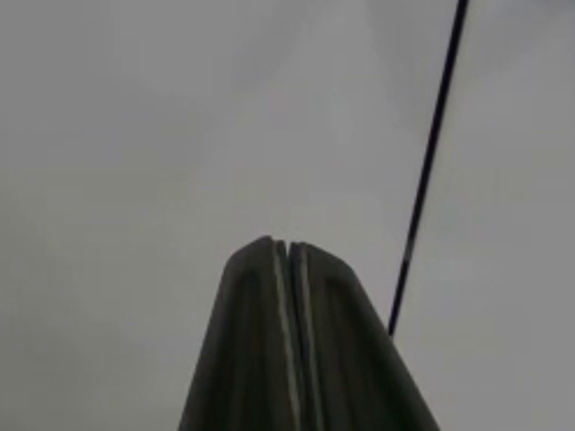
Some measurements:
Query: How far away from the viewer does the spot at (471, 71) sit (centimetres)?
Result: Approximately 30.3 centimetres
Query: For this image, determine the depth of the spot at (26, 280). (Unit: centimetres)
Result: Approximately 44.5 centimetres
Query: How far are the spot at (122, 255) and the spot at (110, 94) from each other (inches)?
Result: Approximately 4.4 inches
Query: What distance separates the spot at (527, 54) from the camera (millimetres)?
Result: Approximately 295 millimetres
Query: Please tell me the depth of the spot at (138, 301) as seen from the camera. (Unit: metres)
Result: Approximately 0.444 metres
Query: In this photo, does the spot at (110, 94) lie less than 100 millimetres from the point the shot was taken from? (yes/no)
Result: No
